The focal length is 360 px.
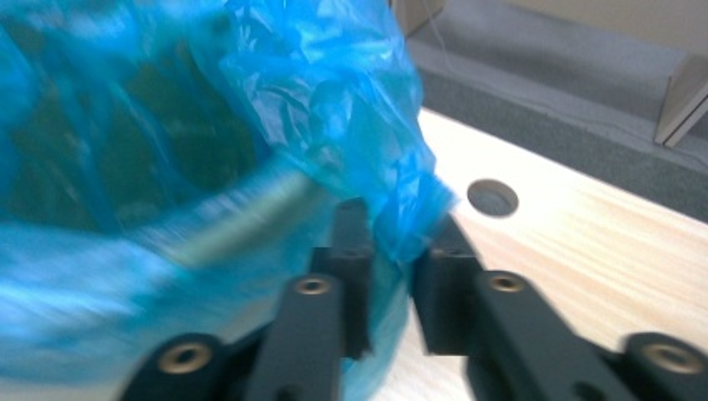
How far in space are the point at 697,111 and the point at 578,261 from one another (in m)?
1.37

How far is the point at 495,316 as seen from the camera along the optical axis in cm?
6.1

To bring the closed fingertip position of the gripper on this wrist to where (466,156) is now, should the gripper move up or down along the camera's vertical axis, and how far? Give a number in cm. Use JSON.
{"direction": "up", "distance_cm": 5.4}

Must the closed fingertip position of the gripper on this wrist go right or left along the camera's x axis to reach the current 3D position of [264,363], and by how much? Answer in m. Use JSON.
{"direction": "left", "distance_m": 0.021}

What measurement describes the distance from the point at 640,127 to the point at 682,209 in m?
0.41

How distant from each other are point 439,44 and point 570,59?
61.4cm

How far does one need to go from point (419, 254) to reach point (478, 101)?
60.99 inches

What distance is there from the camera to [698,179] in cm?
123.3

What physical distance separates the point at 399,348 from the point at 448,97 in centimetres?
139.4

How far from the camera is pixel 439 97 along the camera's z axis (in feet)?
4.91

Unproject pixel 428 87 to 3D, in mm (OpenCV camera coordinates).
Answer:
(318, -478, 1538)

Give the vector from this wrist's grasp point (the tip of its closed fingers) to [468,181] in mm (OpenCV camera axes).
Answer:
(108, -26, 257)

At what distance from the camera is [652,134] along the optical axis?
54.28 inches

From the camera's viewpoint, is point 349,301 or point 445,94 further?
point 445,94

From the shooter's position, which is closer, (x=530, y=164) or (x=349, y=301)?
(x=349, y=301)

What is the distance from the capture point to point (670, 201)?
117.5 cm

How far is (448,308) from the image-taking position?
0.255ft

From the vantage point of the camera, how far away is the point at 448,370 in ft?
0.85

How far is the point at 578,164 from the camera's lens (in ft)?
4.19

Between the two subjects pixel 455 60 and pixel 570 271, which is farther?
pixel 455 60

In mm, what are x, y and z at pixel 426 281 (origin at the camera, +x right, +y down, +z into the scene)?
(16, 18, 81)

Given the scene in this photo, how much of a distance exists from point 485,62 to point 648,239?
5.034 feet

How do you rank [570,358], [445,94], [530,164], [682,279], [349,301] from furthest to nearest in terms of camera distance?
[445,94] → [530,164] → [682,279] → [349,301] → [570,358]

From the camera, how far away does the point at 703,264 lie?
31.2 centimetres

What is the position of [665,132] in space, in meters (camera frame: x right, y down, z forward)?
(1.142, -0.248, 1.319)

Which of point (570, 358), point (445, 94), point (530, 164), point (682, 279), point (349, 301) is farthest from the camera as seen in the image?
point (445, 94)

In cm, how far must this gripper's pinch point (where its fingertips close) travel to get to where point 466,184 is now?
27.6
